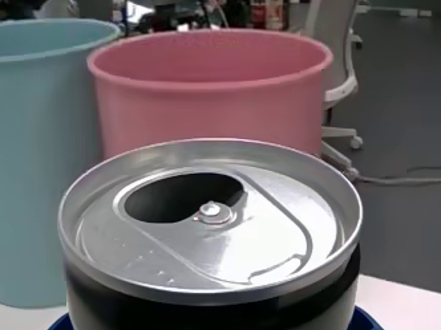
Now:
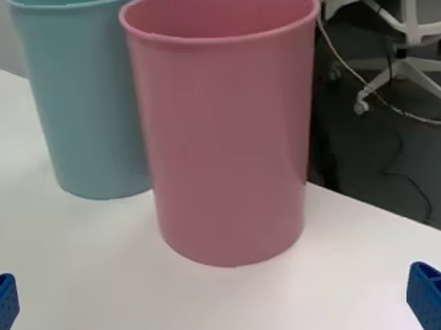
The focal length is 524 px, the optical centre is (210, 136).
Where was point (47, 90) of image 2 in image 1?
out of view
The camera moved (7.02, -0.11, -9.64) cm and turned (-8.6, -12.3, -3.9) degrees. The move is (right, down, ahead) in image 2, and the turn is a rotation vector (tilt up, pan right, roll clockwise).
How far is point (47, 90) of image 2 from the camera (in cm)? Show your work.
In image 1: out of view, so can't triangulate
Estimated depth ≈ 52.4 cm
